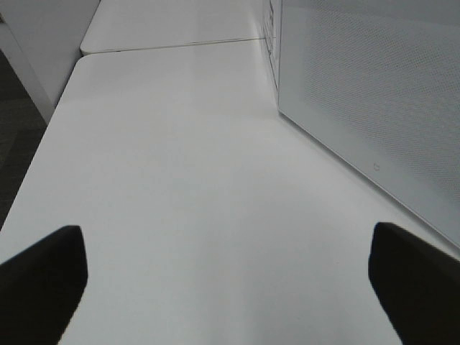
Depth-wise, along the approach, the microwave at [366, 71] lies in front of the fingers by 257 mm.
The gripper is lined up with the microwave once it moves 141 mm to the right and 26 mm up.
